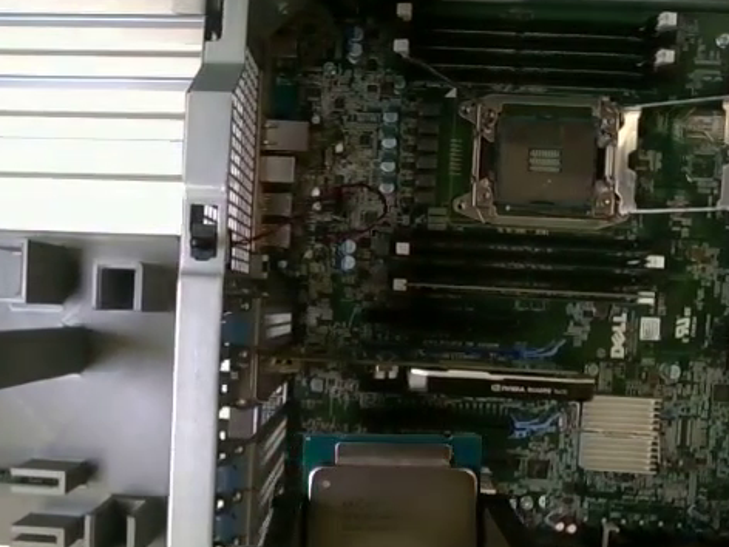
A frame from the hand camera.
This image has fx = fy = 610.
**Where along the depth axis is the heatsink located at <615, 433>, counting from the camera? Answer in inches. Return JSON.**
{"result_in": 14.1}

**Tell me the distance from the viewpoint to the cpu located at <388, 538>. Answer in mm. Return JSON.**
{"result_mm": 156}

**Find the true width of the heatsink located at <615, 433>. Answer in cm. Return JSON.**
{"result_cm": 4.7}

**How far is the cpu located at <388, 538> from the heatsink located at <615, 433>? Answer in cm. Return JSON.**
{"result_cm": 25.1}

